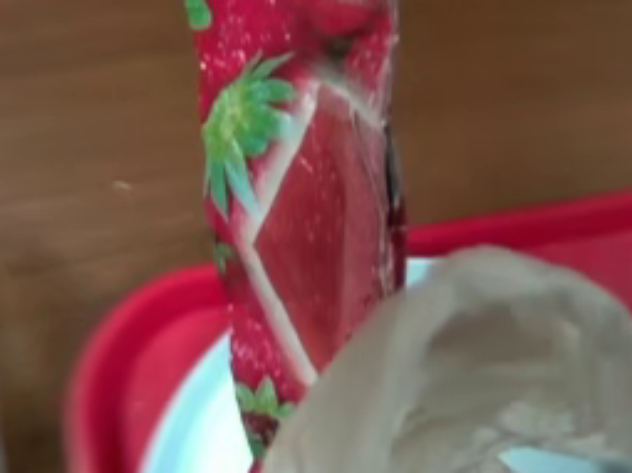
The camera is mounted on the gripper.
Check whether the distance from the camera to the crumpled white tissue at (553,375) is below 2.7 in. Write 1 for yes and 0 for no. 0
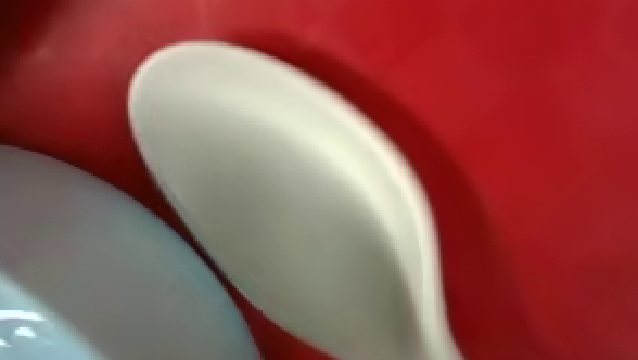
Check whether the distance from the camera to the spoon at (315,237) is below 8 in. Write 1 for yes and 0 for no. 1
